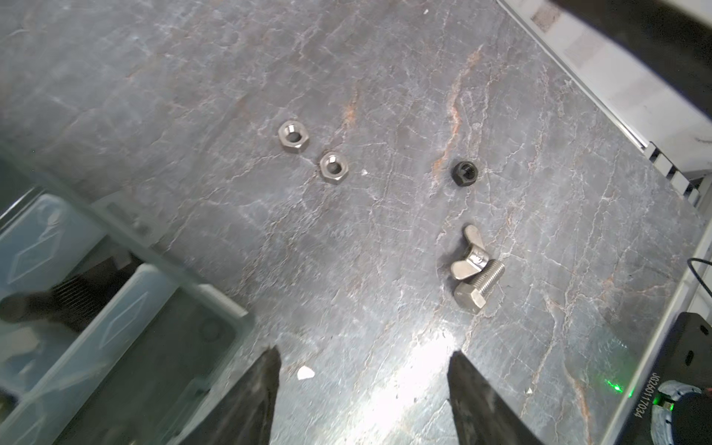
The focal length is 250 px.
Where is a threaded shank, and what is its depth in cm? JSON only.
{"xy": [485, 279], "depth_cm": 21.4}
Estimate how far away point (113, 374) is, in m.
0.170
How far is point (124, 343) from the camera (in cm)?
16.3
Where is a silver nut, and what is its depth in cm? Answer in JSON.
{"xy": [293, 133], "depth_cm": 22.8}
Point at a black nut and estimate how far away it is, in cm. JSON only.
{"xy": [465, 172], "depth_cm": 24.7}
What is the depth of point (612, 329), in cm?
24.3
